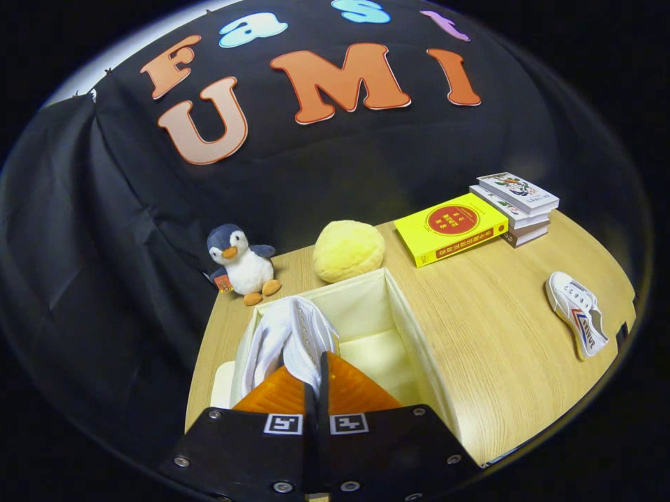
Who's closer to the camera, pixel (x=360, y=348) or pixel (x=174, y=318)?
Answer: pixel (x=360, y=348)
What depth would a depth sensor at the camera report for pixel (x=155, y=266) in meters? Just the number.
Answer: 0.702
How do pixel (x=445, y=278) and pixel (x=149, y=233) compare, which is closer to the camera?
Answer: pixel (x=445, y=278)
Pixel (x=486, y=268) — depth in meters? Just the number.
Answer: 0.430
